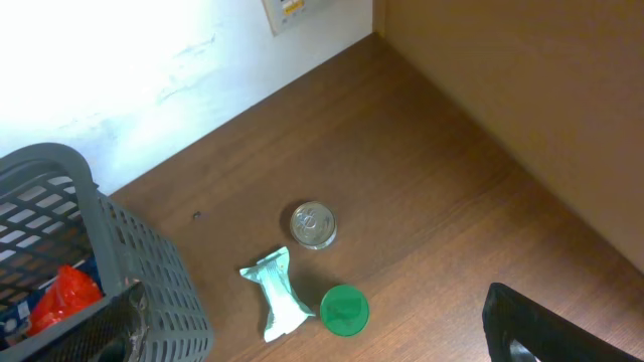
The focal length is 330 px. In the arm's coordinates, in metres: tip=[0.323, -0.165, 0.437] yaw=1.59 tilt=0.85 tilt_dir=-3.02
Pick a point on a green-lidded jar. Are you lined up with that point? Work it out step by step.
Green-lidded jar: pixel (345, 305)
Going straight down, the gripper lands at: (350, 317)
Error right in the image ≈ -0.006 m
Error up in the image ≈ 0.016 m
Image right, in the arm's axes = (cos(yaw), sin(yaw)) = (cos(1.59), sin(1.59)) = (-0.019, 1.000)
Image up, in the arm's axes = (-sin(yaw), cos(yaw)) = (-1.000, -0.019)
Move = error right × image right + error up × image up = -0.006 × (-0.019, 1.000) + 0.016 × (-1.000, -0.019) = (-0.016, -0.006) m
Target = tip + move = (0.323, -0.165) + (-0.016, -0.006) = (0.307, -0.171) m
Distance to move = √((-0.016)² + (-0.006)²) = 0.017 m
Lined up (within 0.02 m)? 0.017 < 0.02, so yes
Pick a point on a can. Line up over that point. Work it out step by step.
Can: pixel (314, 225)
Going straight down, the gripper lands at: (350, 317)
Error right in the image ≈ -0.056 m
Error up in the image ≈ 0.140 m
Image right, in the arm's axes = (cos(yaw), sin(yaw)) = (cos(1.59), sin(1.59)) = (-0.019, 1.000)
Image up, in the arm's axes = (-sin(yaw), cos(yaw)) = (-1.000, -0.019)
Move = error right × image right + error up × image up = -0.056 × (-0.019, 1.000) + 0.140 × (-1.000, -0.019) = (-0.139, -0.059) m
Target = tip + move = (0.323, -0.165) + (-0.139, -0.059) = (0.184, -0.224) m
Distance to move = √((-0.139)² + (-0.059)²) = 0.151 m
Lined up to begin with (within 0.02 m)? 0.151 ≥ 0.02, so no
